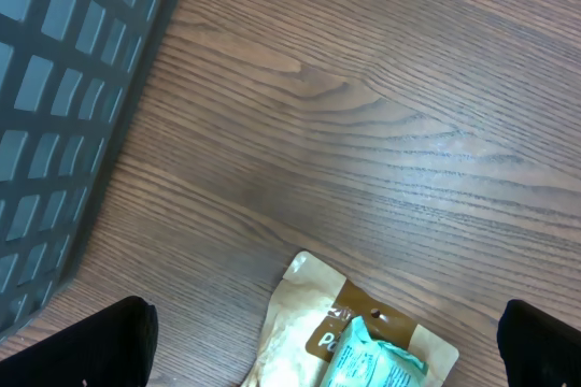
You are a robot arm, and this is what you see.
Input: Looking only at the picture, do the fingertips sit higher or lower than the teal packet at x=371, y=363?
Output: The fingertips are higher in the picture.
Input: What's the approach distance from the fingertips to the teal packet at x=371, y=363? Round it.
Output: Close to 4 in.
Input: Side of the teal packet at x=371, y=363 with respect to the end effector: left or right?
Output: That's right.
